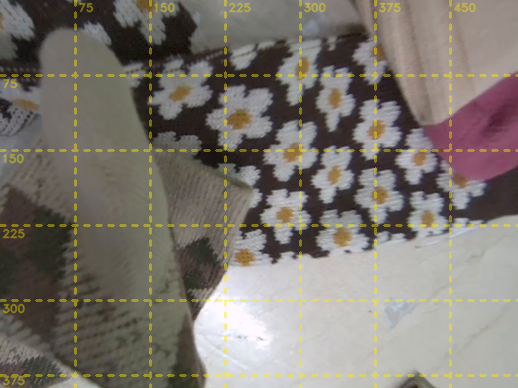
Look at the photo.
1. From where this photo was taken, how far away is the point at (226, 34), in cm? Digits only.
12.1
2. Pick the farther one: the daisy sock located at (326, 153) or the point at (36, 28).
daisy sock located at (326, 153)
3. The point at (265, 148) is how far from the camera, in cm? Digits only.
11.5
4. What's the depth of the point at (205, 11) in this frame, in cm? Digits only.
11.7
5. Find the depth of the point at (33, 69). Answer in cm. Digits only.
7.9
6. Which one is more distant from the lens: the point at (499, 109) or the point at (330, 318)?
point at (330, 318)
